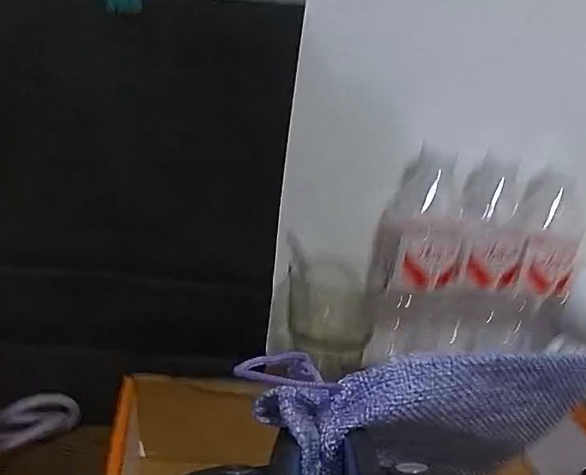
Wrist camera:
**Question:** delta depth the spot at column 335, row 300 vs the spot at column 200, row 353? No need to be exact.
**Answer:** 10 cm.

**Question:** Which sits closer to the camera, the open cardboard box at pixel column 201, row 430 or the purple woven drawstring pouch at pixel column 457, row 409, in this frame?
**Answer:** The purple woven drawstring pouch.

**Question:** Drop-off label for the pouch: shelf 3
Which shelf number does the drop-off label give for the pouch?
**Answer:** The label gives shelf 3.

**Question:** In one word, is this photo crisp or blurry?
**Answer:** Blurry

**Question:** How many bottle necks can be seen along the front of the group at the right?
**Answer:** There are three bottle necks along the front.

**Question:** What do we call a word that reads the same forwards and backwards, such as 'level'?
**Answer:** A palindrome

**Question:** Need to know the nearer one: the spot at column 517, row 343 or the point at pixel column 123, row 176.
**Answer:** The point at pixel column 123, row 176.

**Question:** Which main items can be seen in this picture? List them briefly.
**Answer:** Clear bottles, a glass cup, a purple pouch, an open box

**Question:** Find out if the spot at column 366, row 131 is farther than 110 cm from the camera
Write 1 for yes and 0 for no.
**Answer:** 0

